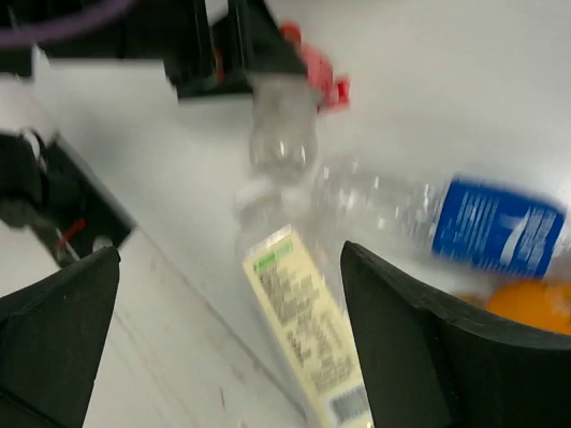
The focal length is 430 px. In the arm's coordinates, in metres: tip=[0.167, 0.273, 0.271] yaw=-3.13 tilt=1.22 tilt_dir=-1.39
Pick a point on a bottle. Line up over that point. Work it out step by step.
Bottle: at (477, 223)
Where the gripper would land: (365, 300)
Error right in the picture ≈ 0.089 m
Error up in the picture ≈ 0.042 m
Picture right, in the arm's axes = (cos(yaw), sin(yaw)) = (cos(-3.13), sin(-3.13)) = (-1.000, -0.012)
Picture up, in the arm's axes = (-sin(yaw), cos(yaw)) = (0.012, -1.000)
Move = error right · picture right + error up · picture up = 0.089 · (-1.000, -0.012) + 0.042 · (0.012, -1.000) = (-0.088, -0.043) m
Goal = tip + move = (0.167, 0.273) + (-0.088, -0.043) = (0.079, 0.230) m
Length of the move = √((-0.088)² + (-0.043)²) = 0.098 m
Lined up to begin with (within 0.02 m)? 0.098 ≥ 0.02, so no
